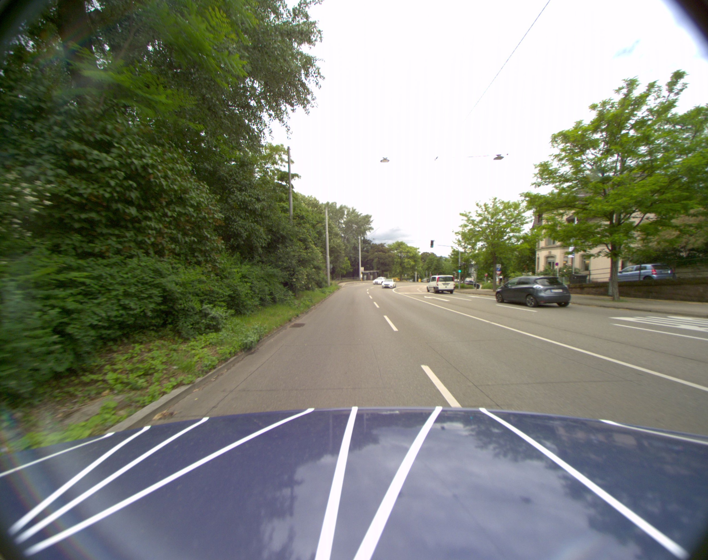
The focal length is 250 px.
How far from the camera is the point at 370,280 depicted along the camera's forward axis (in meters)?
67.1

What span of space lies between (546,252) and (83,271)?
44106 mm

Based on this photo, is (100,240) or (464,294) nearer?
(100,240)

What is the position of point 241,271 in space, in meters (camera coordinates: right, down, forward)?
(-3.81, -0.38, 8.32)

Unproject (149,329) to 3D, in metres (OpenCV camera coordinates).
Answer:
(-3.74, 0.84, 4.51)

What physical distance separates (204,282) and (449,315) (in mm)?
9336

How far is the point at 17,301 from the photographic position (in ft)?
9.42

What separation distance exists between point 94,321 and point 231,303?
130 inches

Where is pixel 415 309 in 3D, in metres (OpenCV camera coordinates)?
(3.23, 1.42, 13.32)

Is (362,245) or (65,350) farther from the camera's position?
(362,245)

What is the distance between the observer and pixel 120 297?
149 inches

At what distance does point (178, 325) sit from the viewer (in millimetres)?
5120

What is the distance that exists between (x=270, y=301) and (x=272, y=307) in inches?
18.6

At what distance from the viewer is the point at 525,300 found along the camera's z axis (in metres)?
12.4

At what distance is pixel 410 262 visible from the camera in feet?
227

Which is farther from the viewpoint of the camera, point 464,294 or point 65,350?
point 464,294

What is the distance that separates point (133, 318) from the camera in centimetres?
393

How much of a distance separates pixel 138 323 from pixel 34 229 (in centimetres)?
185

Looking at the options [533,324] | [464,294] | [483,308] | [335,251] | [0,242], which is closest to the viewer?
[0,242]

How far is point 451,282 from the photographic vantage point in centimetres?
2419

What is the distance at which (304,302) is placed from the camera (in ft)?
43.3

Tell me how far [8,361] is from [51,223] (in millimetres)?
2473

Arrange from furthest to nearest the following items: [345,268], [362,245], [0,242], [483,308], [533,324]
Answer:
[362,245] → [345,268] → [483,308] → [533,324] → [0,242]
